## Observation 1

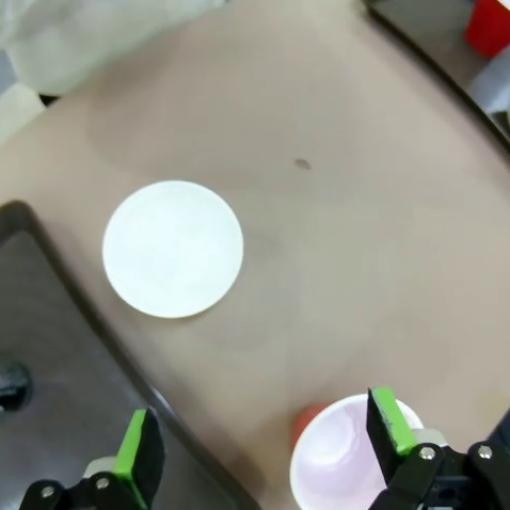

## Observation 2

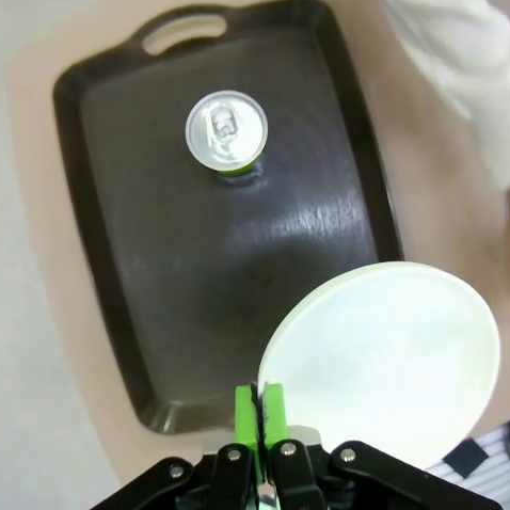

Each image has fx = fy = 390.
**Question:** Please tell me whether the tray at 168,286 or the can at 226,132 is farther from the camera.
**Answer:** The tray.

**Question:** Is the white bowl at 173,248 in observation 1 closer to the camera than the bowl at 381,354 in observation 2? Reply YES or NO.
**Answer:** NO.

